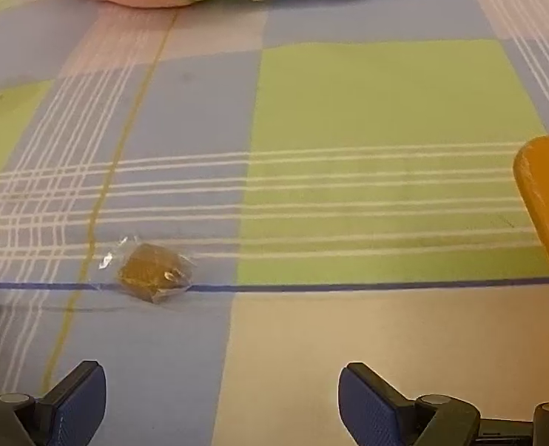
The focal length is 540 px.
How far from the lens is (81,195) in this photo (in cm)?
27.1

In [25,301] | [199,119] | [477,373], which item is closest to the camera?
[477,373]

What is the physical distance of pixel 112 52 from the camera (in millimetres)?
370

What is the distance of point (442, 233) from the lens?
0.221m

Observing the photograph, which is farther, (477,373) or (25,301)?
(25,301)

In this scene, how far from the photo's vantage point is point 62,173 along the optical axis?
0.938 ft

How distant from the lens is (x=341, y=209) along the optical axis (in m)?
0.238

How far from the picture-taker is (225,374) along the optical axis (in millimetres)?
194

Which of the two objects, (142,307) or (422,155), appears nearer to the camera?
(142,307)

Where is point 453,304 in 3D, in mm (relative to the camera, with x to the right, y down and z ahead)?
(67, 30, 199)

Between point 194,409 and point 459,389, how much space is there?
9.3 centimetres

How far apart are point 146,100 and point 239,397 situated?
198 mm

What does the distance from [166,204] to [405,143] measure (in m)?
0.117

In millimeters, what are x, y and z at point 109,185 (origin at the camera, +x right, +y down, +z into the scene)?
(-83, -19, 272)

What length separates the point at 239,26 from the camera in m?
0.362

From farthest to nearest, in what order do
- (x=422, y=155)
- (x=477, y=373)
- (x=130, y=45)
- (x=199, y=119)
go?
(x=130, y=45), (x=199, y=119), (x=422, y=155), (x=477, y=373)

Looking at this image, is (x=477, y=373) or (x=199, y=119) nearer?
(x=477, y=373)

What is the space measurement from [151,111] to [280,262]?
138 mm

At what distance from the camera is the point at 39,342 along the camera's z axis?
21.5 centimetres

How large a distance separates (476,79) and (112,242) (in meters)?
0.209

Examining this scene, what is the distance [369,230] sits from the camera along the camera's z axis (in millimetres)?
228

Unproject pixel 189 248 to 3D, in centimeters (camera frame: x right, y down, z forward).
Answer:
(-3.6, 1.1, 23.6)

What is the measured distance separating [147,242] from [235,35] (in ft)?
0.574
